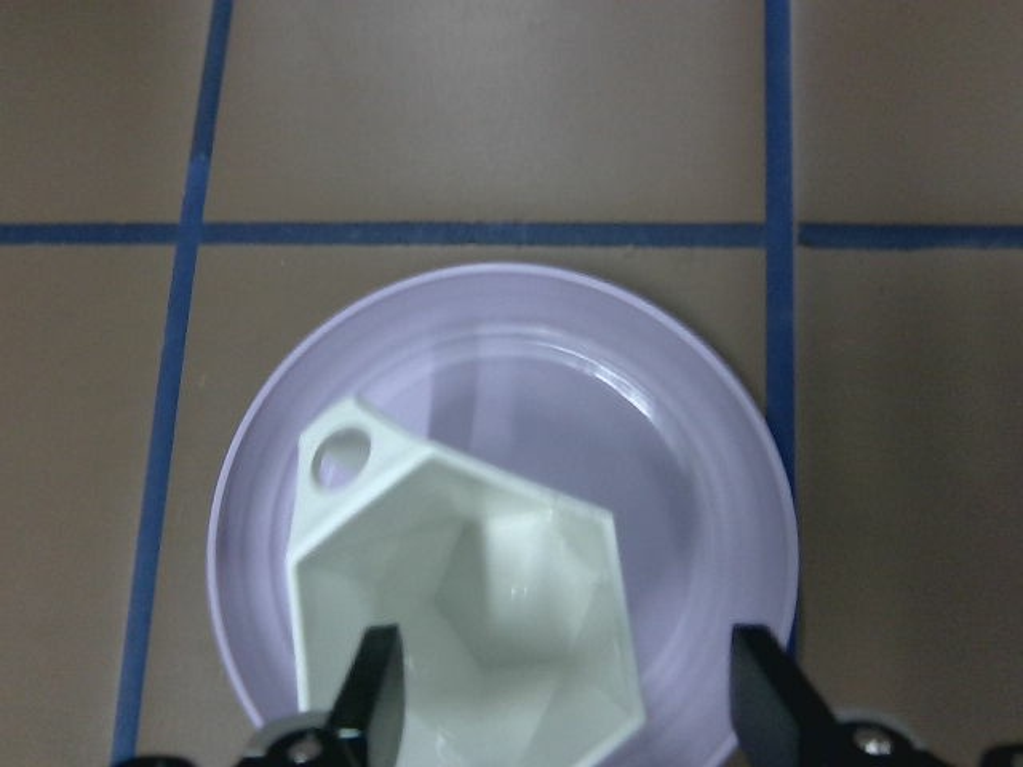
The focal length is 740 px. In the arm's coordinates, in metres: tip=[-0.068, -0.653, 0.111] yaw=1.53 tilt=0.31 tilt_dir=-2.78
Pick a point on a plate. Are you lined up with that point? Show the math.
Plate: at (705, 480)
Where the gripper would land: (588, 599)
Error right in the image ≈ 0.041 m
Error up in the image ≈ 0.041 m
Image right, in the arm's axes = (cos(yaw), sin(yaw)) = (cos(1.53), sin(1.53)) = (0.041, 0.999)
Image up, in the arm's axes = (-sin(yaw), cos(yaw)) = (-0.999, 0.041)
Move = error right × image right + error up × image up = 0.041 × (0.041, 0.999) + 0.041 × (-0.999, 0.041) = (-0.039, 0.043) m
Goal = tip + move = (-0.068, -0.653) + (-0.039, 0.043) = (-0.107, -0.610) m
Length of the move = √((-0.039)² + 0.043²) = 0.058 m
Lined up (within 0.02 m)? 0.058 ≥ 0.02, so no
